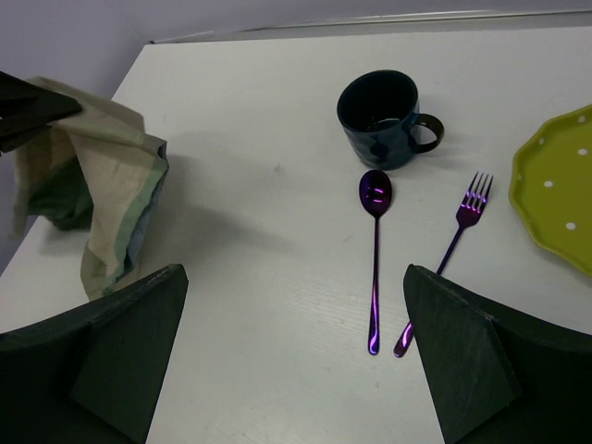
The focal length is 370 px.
the yellow-green dotted plate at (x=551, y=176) sideways distance from gripper:
Right by 10.4 inches.
the purple fork L/R of the jaws:
Right.
side offset from the jaws to the purple spoon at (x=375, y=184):
Right by 3.7 inches.
